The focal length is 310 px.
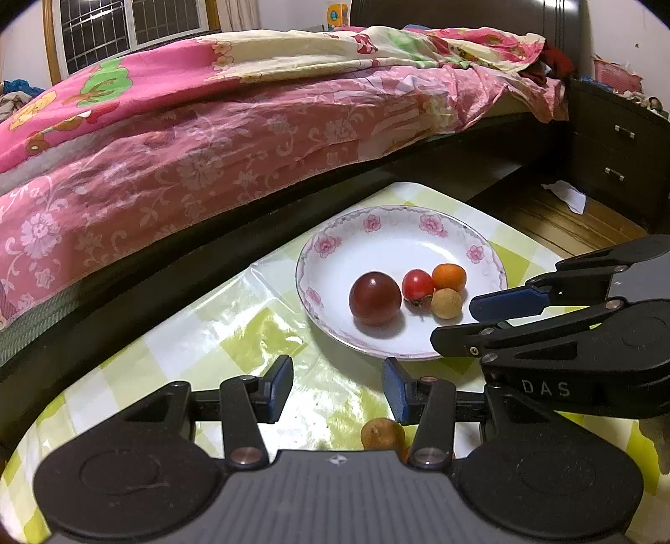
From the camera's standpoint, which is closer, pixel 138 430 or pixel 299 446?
pixel 138 430

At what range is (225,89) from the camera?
25.0 centimetres

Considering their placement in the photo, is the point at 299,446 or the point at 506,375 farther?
the point at 299,446

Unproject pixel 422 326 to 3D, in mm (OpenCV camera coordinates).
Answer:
(69, 30, 248)

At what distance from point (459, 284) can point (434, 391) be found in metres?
0.176

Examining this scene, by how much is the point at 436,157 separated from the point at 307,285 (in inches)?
13.32

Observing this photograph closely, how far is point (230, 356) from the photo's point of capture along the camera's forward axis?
24.5 cm

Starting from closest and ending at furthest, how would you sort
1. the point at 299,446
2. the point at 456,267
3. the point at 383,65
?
the point at 299,446
the point at 456,267
the point at 383,65

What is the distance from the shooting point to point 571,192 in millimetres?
981

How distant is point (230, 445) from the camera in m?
0.064

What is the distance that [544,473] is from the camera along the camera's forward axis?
0.046m

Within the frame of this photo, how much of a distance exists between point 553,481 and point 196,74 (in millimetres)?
409

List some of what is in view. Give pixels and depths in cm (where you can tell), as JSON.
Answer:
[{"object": "orange fruit", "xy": [449, 277], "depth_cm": 24.9}, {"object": "tan longan", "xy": [447, 304], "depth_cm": 23.9}, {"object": "dark nightstand", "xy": [620, 159]}, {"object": "dark red plum", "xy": [375, 298], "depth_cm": 23.3}, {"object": "red tomato", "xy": [418, 286], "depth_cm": 25.0}, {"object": "brown fruit", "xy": [382, 434], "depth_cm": 17.6}]

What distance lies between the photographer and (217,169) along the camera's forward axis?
10.16 inches

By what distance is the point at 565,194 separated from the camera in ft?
3.175

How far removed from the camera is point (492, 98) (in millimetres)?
436

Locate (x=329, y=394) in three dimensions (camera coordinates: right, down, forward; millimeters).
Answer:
(-6, 77, 220)

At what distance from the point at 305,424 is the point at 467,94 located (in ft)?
1.806
